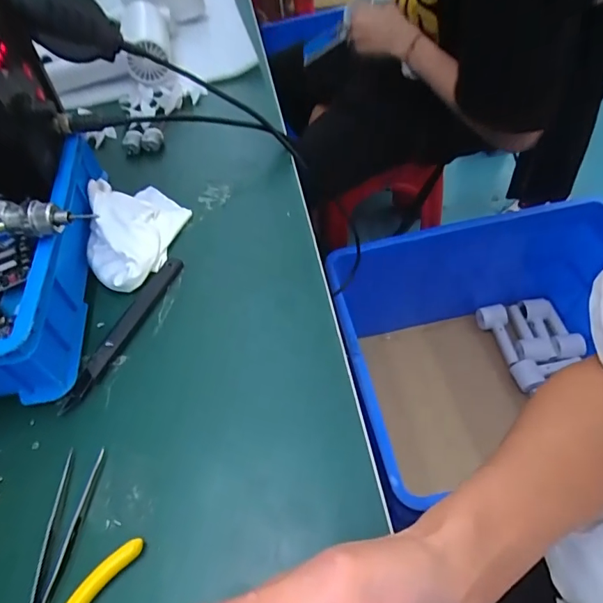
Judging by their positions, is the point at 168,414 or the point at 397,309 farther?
the point at 397,309

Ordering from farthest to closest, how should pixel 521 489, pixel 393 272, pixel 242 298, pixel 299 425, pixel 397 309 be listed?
pixel 397 309
pixel 393 272
pixel 242 298
pixel 299 425
pixel 521 489

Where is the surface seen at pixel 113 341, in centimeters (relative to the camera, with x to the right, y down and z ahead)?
(-14.1, 3.0, 33.6)

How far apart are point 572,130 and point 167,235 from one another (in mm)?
1101

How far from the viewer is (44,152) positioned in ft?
1.133

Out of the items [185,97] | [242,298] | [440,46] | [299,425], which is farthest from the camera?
[440,46]

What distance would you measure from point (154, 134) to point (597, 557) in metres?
0.542

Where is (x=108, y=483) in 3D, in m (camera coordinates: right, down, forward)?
(-0.120, 0.113, 0.278)

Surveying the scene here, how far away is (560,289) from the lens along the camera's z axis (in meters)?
1.064

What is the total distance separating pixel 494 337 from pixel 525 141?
0.617 m

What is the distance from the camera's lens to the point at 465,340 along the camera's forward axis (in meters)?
1.103

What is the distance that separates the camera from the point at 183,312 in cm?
35.8

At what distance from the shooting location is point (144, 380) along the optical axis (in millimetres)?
319

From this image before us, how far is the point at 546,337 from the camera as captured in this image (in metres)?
1.042

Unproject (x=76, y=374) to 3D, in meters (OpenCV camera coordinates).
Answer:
(-0.161, 0.053, 0.320)

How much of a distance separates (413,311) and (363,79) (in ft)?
1.790

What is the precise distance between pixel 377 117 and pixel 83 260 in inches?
27.86

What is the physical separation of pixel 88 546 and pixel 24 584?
0.117 ft

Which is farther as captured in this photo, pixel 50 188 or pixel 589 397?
pixel 50 188

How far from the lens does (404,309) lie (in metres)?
1.086

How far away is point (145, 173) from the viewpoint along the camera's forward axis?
1.505 ft

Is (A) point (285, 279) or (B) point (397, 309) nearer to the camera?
(A) point (285, 279)

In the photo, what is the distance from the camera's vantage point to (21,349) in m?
0.269
